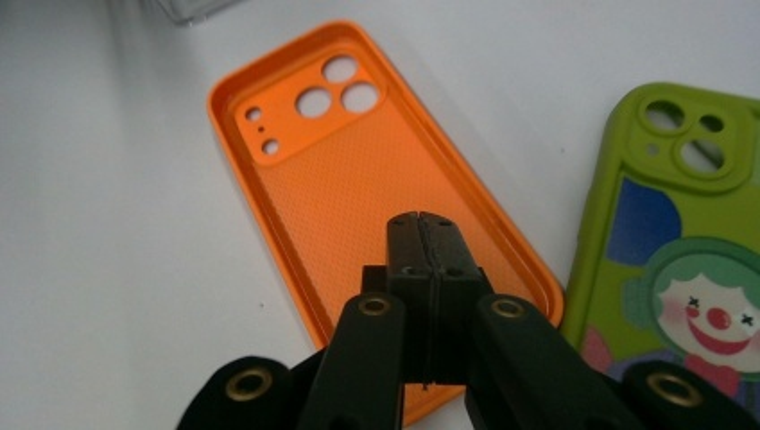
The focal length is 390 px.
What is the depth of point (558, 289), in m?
0.120
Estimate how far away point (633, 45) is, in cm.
16.1
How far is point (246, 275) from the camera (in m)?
0.148
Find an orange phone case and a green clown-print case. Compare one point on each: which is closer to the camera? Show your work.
Orange phone case: at (359, 180), depth ≈ 15.4 cm
Green clown-print case: at (682, 242), depth ≈ 11.8 cm
Compare the depths: 11.8 < 15.4
Answer: green clown-print case
